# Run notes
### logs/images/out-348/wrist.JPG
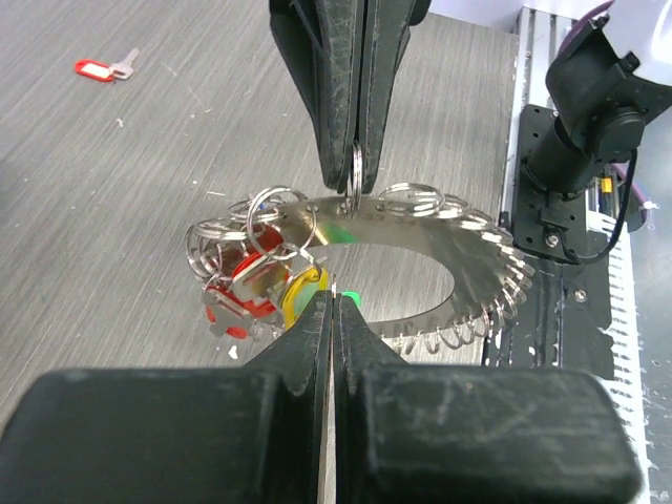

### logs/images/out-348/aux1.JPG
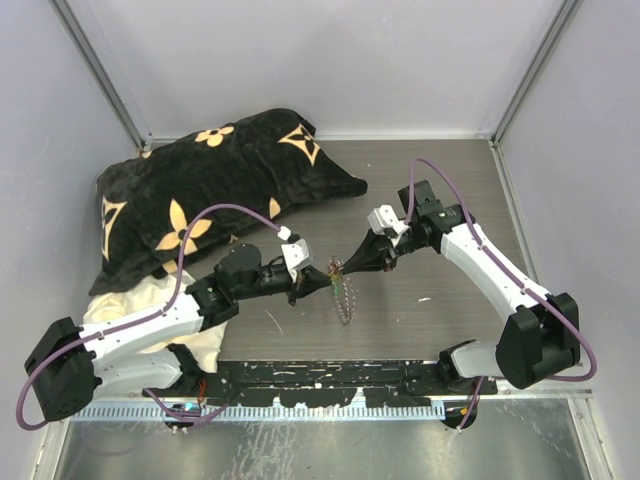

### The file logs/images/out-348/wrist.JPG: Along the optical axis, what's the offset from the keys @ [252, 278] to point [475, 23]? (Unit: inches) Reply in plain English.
Relative to the keys @ [252, 278], point [475, 23] is further back by 18.2 inches.

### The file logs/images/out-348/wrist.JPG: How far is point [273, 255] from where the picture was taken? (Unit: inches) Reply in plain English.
The camera sees point [273, 255] at a depth of 5.6 inches.

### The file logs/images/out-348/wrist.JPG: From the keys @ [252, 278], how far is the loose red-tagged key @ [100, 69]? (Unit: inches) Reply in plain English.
In the real scene, the keys @ [252, 278] and the loose red-tagged key @ [100, 69] are separated by 17.0 inches, point to point.

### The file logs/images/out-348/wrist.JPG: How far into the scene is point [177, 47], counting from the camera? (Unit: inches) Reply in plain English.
The scene depth at point [177, 47] is 18.9 inches.

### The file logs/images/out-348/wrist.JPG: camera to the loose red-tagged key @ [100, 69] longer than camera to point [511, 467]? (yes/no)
yes

